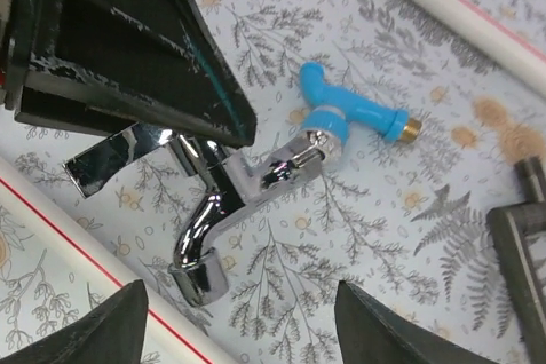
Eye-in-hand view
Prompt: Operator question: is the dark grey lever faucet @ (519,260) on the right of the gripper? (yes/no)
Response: yes

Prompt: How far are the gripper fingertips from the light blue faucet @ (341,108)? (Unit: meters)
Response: I'd put it at 0.253m.

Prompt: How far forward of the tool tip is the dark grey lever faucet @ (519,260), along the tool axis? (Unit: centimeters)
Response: It's 11.7cm.

